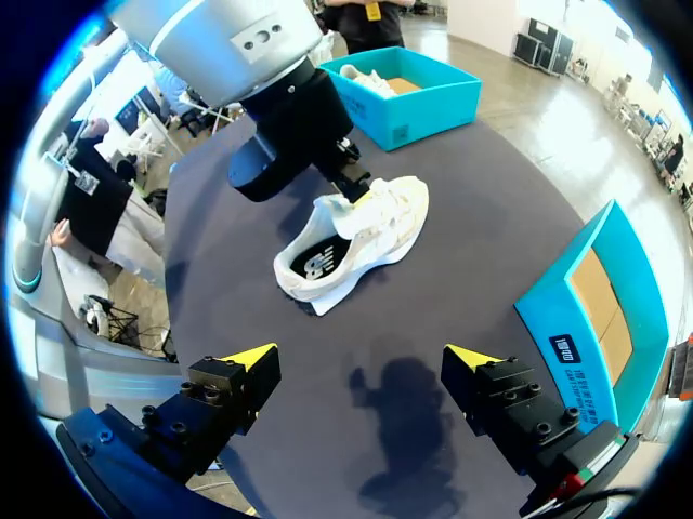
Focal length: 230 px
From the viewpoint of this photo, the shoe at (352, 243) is 11 inches away.
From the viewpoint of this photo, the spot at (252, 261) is 16 inches away.
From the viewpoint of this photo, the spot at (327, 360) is 13 inches away.
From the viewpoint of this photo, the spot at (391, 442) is 11 inches away.
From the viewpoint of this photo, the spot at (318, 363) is 13 inches away.
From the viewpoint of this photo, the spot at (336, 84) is 18 inches away.
